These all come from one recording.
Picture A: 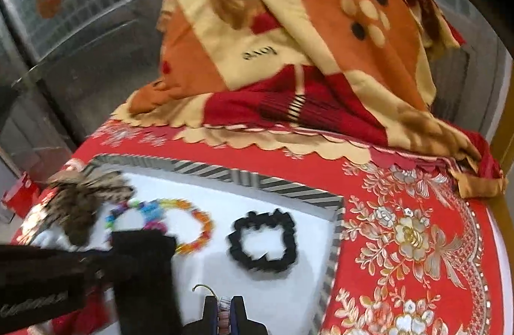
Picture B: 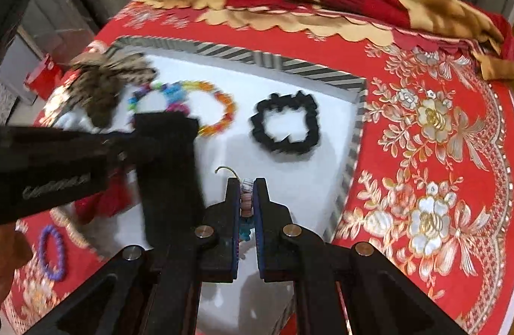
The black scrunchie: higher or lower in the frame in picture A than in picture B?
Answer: lower
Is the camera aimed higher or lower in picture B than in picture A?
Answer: lower
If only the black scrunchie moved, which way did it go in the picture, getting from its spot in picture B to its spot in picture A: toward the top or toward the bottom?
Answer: toward the bottom
